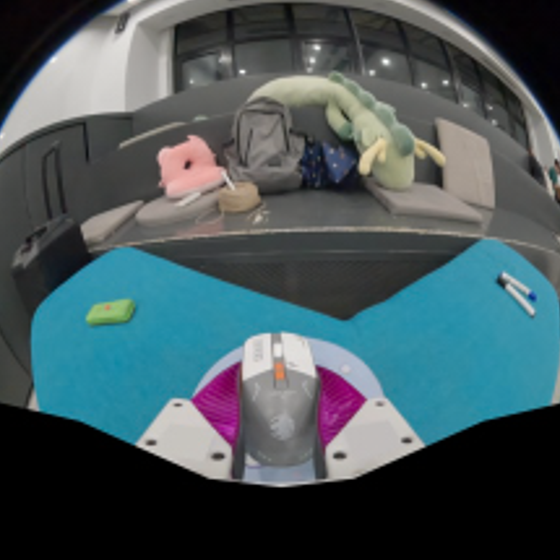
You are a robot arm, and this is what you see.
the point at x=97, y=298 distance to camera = 384 millimeters
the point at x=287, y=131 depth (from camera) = 798 millimeters
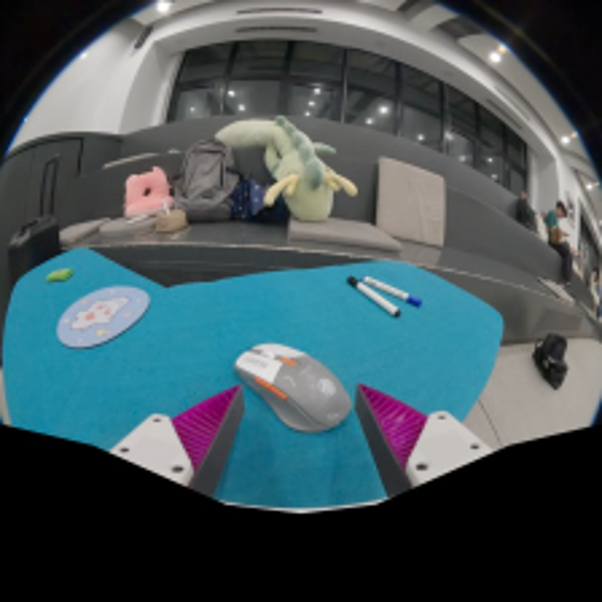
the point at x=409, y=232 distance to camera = 1191 millimeters
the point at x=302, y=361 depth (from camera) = 226 millimeters
